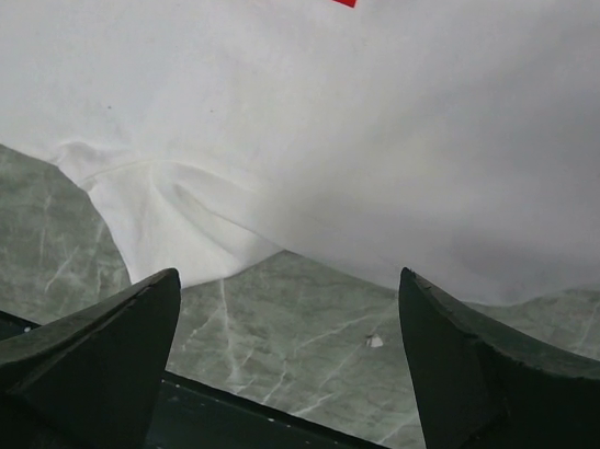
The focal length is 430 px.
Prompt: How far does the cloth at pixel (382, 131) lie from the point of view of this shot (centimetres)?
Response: 18.9

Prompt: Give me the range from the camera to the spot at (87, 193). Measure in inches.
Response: 9.6

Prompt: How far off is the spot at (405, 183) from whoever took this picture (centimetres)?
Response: 19.5

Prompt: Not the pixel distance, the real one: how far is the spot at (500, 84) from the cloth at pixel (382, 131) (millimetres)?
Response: 50

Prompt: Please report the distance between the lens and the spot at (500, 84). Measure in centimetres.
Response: 17.0

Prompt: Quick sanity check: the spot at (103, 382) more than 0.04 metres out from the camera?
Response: Yes.

